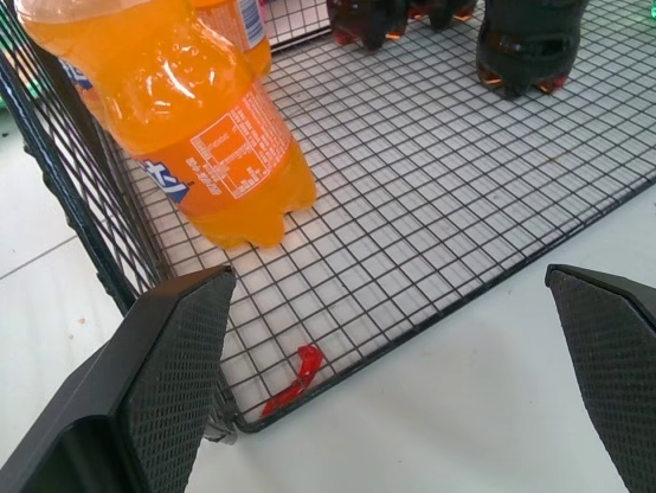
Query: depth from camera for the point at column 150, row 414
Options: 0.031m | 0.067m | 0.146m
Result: 0.067m
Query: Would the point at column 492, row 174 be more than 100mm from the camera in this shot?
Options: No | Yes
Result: Yes
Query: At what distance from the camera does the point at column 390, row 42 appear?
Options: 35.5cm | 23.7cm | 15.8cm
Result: 35.5cm
